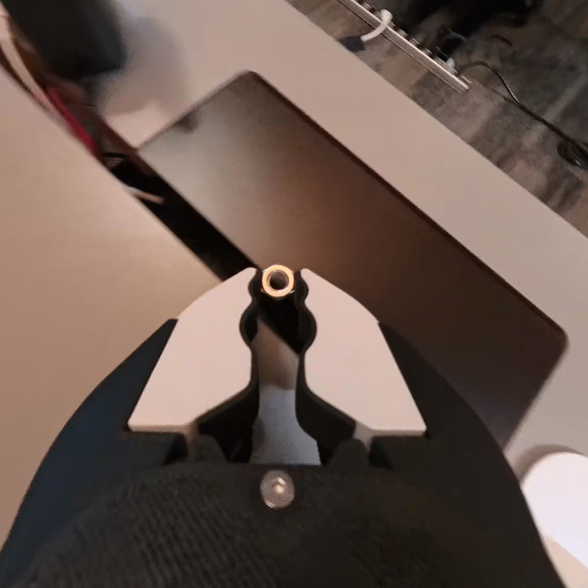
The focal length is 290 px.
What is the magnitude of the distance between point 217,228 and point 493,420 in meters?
0.178

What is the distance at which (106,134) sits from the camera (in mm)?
165

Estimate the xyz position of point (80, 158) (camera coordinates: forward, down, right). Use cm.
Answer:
(15.9, -7.9, -12.4)

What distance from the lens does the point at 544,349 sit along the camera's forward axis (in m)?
0.169

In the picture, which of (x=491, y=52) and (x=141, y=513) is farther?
(x=491, y=52)

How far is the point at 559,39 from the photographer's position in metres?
1.308

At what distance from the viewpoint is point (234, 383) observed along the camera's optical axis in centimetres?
7.3

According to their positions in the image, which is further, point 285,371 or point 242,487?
point 285,371

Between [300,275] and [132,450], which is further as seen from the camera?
[300,275]

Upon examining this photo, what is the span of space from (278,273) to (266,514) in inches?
4.16

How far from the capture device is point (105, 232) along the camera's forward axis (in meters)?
0.151

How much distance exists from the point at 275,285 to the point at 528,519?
0.379ft

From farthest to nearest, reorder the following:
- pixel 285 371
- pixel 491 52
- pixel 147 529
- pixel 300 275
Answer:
pixel 491 52, pixel 285 371, pixel 300 275, pixel 147 529

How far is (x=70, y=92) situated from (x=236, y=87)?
0.101m

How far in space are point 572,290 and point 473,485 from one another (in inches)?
7.15

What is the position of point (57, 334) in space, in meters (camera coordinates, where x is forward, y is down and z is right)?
(0.137, 0.020, -0.118)

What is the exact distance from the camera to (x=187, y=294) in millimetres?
150

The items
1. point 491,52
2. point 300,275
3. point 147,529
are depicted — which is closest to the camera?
point 147,529

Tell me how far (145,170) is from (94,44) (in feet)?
0.236

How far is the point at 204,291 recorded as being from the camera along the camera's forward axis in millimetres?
151

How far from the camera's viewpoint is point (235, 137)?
174 mm

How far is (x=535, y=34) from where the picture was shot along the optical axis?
129.6cm

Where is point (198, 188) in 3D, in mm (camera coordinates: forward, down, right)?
(164, -62, -57)
